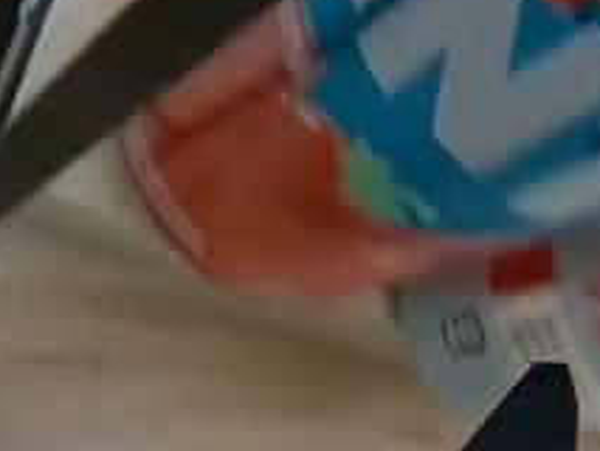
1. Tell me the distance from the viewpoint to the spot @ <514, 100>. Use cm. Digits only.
13.3
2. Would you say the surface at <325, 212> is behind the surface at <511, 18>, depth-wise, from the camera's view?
yes
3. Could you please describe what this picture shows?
It is a blurry close-up of a red and blue package with large lettering, beside a pale item with a small red patch, on a light surface, with dark shapes at the upper left and lower right.
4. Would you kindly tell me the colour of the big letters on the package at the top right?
The big letters are a pale greyish white.
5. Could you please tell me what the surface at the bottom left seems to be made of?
It seems to be made of light-coloured wood or a wood-like material.
